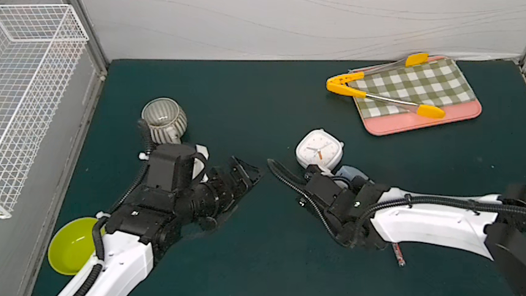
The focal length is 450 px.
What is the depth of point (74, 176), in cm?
101.6
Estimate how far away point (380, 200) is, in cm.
64.5
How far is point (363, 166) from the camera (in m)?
0.989
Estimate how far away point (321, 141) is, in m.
1.027
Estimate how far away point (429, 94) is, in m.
1.169
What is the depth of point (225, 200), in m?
0.721
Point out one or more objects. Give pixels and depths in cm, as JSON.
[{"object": "yellow steel tongs", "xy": [340, 84], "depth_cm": 115.7}, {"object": "pink tray checkered cloth", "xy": [398, 97], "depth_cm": 115.8}]
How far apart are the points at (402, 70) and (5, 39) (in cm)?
90.2
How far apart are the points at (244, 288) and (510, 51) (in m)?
0.947
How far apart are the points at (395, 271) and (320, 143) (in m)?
0.313
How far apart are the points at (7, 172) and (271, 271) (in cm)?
49.4
